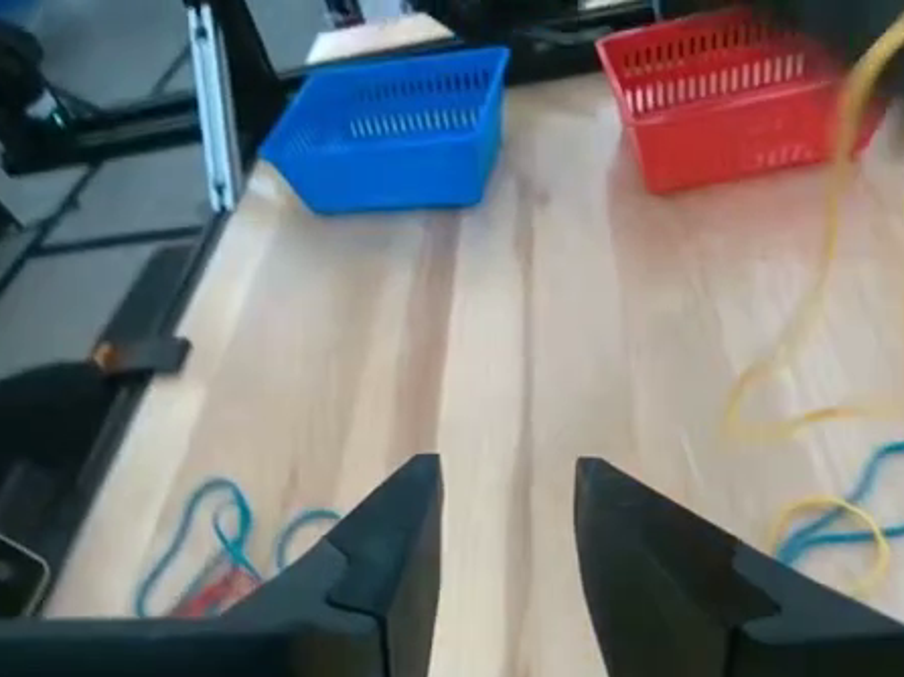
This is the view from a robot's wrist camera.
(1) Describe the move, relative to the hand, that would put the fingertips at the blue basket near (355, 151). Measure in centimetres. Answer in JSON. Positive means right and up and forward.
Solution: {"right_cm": -7.1, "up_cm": 3.8, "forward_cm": 33.7}
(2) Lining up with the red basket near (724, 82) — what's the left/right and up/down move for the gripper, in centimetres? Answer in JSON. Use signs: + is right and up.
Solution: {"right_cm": 17.2, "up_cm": 8.1}
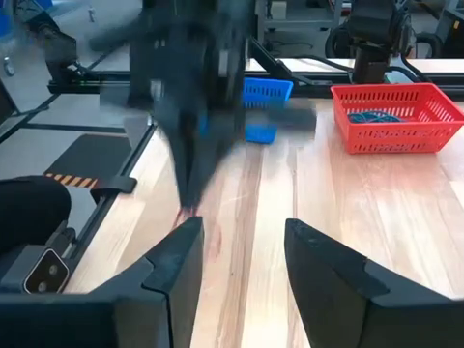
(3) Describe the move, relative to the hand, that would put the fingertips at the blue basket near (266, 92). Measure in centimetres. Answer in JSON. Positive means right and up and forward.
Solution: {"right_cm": 7.1, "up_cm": 0.2, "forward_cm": 43.7}
